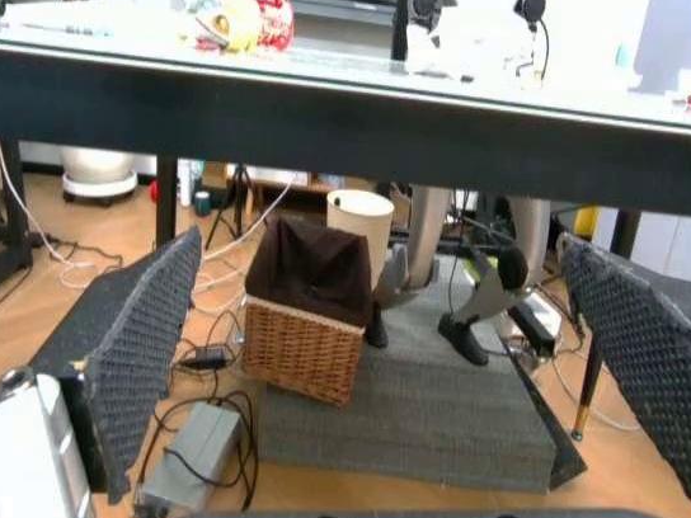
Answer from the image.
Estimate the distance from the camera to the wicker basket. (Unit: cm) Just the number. 103.8
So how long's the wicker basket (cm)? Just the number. 28.2
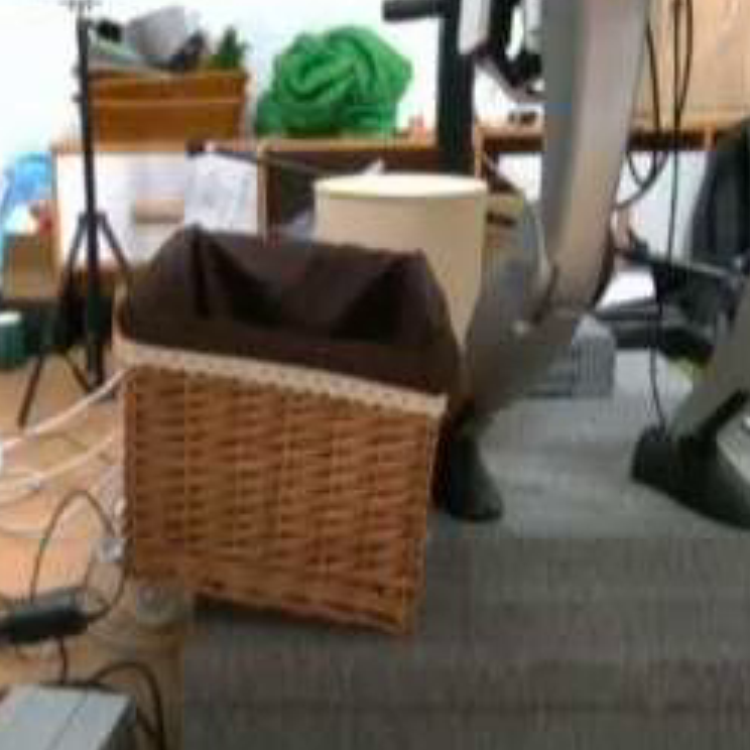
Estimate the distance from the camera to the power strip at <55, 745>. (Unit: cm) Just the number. 92.8
